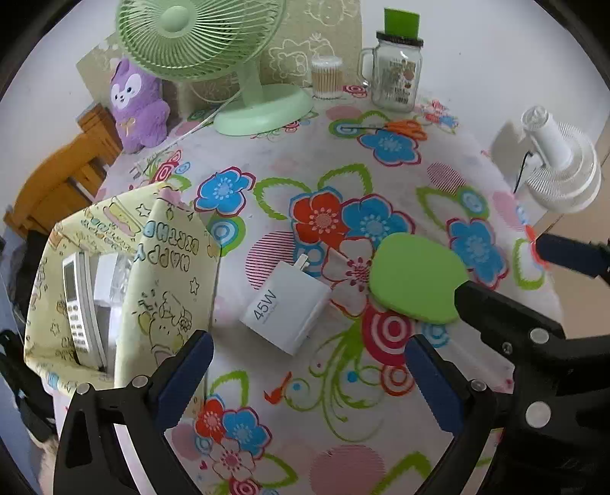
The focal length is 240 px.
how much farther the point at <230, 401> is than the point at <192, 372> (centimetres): 6.9
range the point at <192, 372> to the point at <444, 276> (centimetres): 19.5
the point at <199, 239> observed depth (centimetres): 17.1
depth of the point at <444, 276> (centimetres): 17.6
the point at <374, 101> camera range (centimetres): 30.5
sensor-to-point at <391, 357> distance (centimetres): 16.1
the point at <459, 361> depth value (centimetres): 15.0
